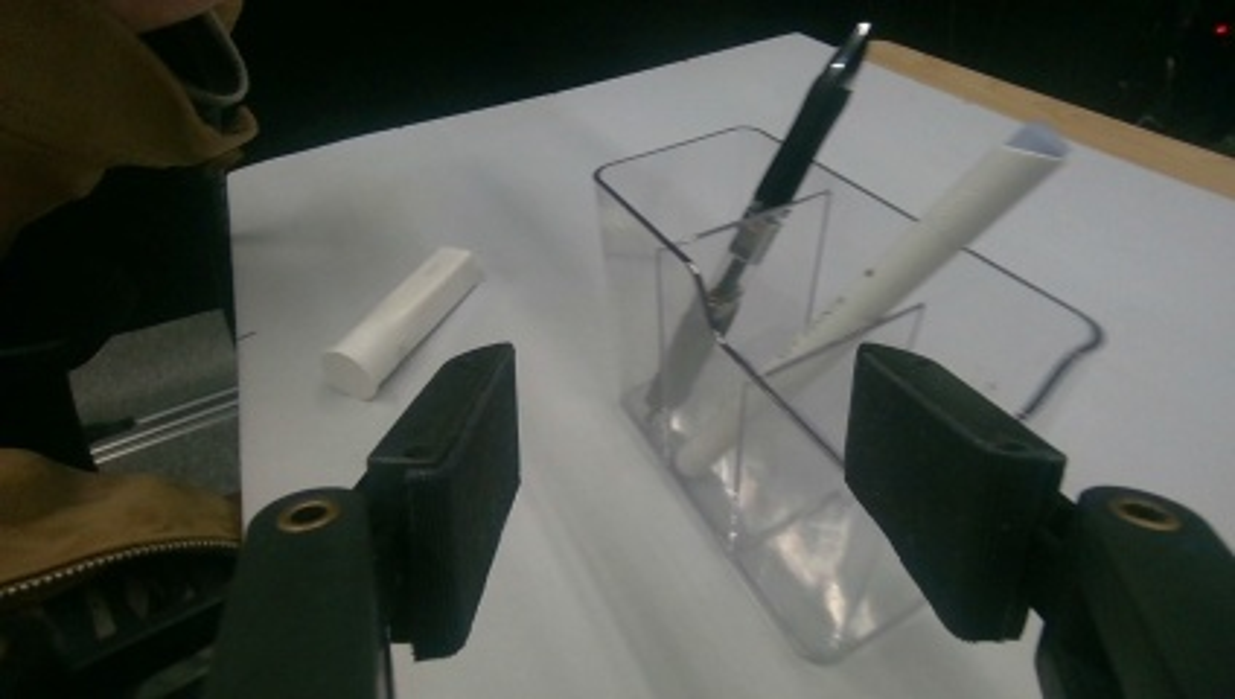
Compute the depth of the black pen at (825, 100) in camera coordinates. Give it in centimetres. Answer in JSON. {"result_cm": 17.7}
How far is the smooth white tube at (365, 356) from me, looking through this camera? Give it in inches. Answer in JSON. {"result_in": 10.3}
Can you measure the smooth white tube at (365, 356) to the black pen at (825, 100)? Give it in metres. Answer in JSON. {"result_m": 0.197}
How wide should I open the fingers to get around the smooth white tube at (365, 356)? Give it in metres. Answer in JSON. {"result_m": 0.023}
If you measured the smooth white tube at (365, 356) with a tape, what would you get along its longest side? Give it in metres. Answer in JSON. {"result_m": 0.092}
